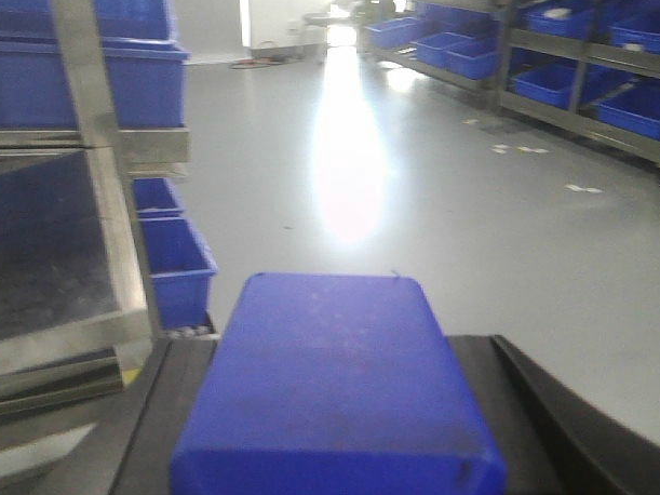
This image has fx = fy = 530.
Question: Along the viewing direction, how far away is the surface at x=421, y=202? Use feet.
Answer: 9.8 feet

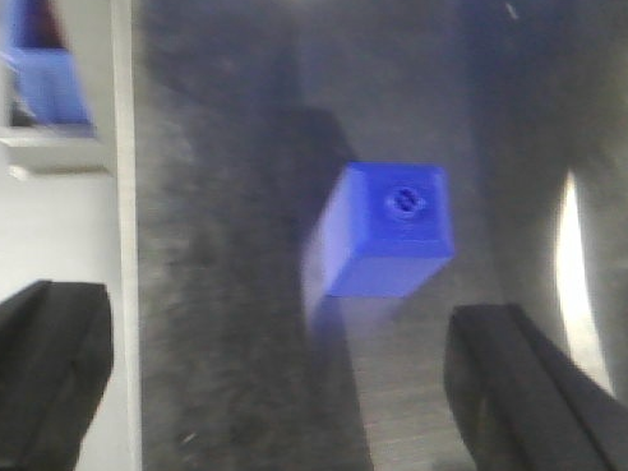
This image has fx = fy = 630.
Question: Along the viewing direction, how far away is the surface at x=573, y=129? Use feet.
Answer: 1.2 feet

